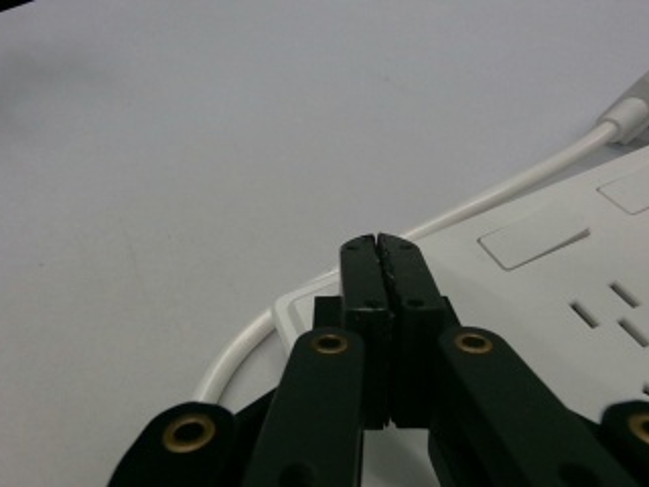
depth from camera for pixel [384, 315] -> About 7.5 cm
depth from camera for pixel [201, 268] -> About 16.9 cm
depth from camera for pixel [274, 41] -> About 30.0 cm
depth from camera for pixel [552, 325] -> About 10.6 cm
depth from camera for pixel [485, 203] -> About 14.9 cm
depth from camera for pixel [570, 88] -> About 21.7 cm
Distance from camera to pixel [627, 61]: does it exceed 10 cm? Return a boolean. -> True
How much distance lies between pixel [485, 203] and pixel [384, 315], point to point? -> About 9.0 cm
